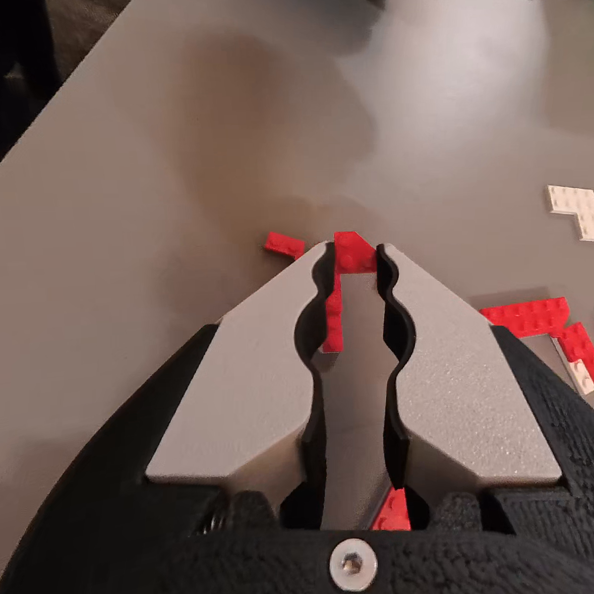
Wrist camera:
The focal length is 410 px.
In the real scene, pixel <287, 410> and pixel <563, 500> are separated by 0.047 meters, point to point.
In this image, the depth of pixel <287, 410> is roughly 0.077 meters.
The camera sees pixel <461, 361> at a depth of 0.081 meters.
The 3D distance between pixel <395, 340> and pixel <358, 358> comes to 0.071 meters.
